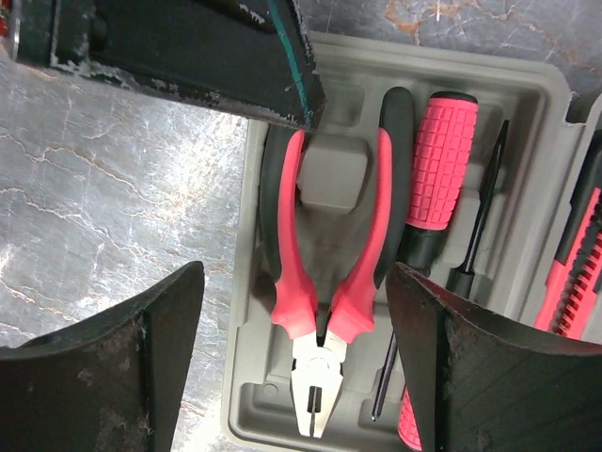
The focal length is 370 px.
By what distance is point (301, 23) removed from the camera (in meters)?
0.103

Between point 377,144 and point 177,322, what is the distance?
10.1 cm

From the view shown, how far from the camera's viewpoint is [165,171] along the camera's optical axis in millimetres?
185

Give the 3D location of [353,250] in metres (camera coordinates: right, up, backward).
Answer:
(0.026, -0.011, -0.177)

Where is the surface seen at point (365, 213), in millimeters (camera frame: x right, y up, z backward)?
(30, 7, -170)

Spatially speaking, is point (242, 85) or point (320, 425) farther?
point (320, 425)

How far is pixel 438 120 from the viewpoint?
5.70 inches

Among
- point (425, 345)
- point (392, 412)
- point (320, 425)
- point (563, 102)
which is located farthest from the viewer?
point (392, 412)

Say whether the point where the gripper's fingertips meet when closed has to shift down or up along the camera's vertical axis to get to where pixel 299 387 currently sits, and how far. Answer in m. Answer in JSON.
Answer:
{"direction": "down", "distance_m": 0.057}

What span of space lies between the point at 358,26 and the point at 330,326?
131 mm

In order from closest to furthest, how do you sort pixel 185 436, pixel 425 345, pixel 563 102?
1. pixel 425 345
2. pixel 563 102
3. pixel 185 436

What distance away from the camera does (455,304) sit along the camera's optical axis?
0.098m

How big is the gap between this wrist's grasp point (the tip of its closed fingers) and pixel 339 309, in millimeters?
27

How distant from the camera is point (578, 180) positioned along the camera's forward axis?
0.492 ft

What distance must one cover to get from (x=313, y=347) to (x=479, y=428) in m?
0.098

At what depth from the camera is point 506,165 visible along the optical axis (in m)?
0.152

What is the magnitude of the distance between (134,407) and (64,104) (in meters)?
0.161

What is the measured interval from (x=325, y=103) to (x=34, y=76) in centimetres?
14.3

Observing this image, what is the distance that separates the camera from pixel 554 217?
15.1cm

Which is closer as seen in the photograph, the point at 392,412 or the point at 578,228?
the point at 578,228

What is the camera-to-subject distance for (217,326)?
204 mm

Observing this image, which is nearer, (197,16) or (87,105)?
(197,16)

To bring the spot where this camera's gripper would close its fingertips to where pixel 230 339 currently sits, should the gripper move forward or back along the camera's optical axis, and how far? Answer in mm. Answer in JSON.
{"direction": "forward", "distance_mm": 36}

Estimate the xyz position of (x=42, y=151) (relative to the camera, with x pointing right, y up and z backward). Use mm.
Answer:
(-132, 39, -188)

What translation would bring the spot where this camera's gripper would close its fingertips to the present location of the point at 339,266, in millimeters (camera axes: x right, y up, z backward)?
(22, -2, -32)

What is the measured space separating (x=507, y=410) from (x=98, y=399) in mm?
76

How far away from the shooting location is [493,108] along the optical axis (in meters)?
0.153
